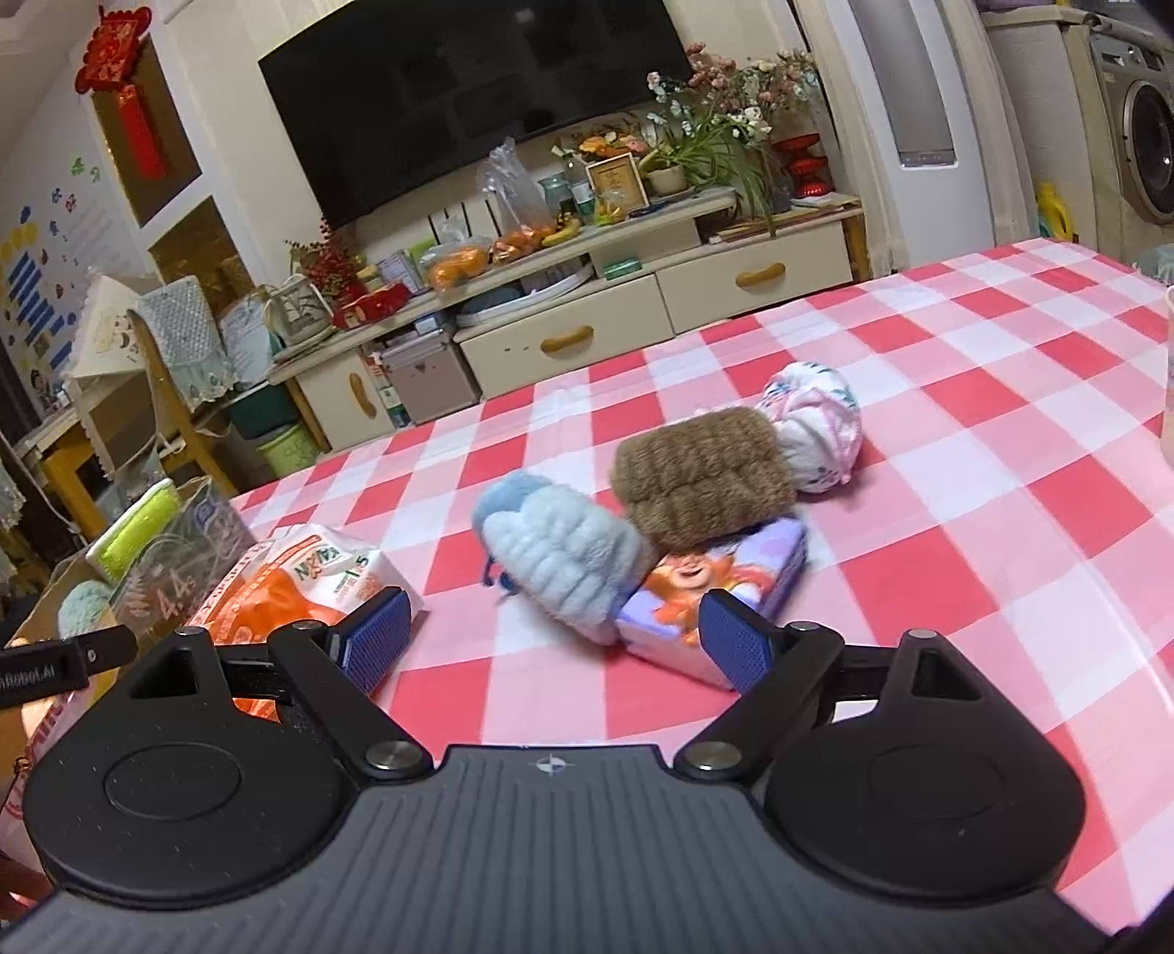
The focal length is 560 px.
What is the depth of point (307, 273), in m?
1.431
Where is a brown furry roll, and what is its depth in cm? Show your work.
Pixel: (703, 478)
Endpoints: (624, 506), (779, 449)
Span in the image = √((779 - 624)² + (506 - 449)²) = 165 px
Physical span ≈ 7.0 cm
Depth = focal length · physical span / span in the image = 560 · 7.0 / 165 = 23.8 cm
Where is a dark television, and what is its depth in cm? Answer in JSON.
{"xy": [393, 94], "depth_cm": 119.0}
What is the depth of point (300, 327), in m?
1.440
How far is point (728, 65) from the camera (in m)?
1.115
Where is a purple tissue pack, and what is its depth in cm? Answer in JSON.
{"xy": [760, 564], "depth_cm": 20.0}
